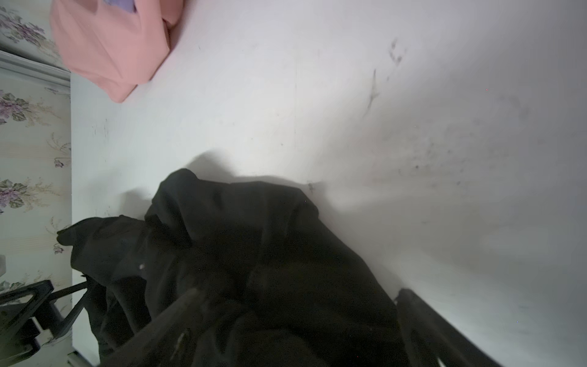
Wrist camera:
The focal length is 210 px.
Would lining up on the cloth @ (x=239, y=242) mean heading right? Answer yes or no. No.
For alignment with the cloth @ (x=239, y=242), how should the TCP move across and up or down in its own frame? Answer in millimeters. Move the gripper 47 mm left and 34 mm down.
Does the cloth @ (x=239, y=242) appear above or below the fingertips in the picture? In the picture, the cloth @ (x=239, y=242) is above the fingertips.
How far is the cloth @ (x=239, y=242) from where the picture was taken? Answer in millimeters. Somewhere near 175 mm.
